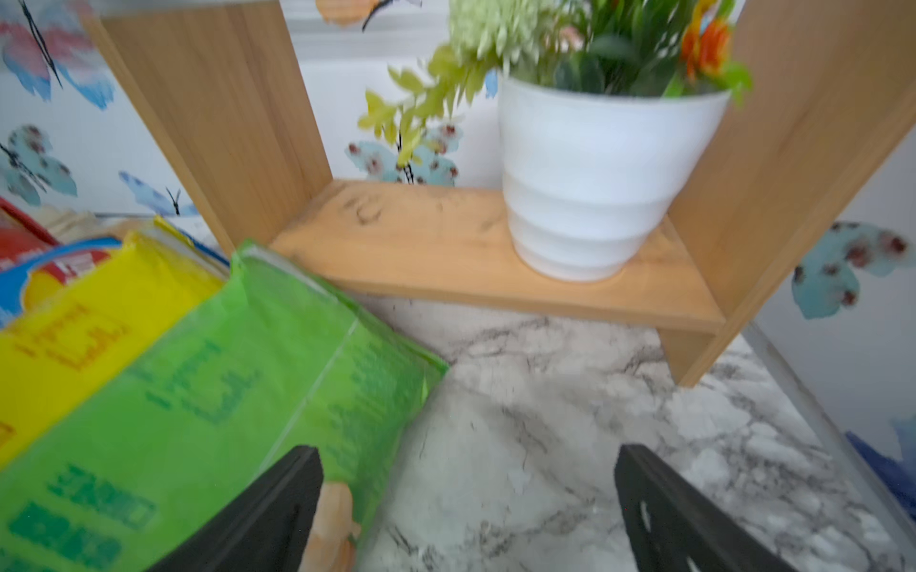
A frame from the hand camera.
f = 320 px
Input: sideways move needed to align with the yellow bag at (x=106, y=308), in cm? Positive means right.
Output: -20.3
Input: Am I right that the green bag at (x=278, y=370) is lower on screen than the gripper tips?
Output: no
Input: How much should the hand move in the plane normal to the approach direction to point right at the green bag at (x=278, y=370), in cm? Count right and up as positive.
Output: [-9.5, -2.3]
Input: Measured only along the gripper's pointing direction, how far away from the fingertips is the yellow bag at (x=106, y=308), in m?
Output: 0.092
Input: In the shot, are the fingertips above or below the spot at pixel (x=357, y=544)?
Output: above
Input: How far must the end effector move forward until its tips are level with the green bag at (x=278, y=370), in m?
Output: 0.066
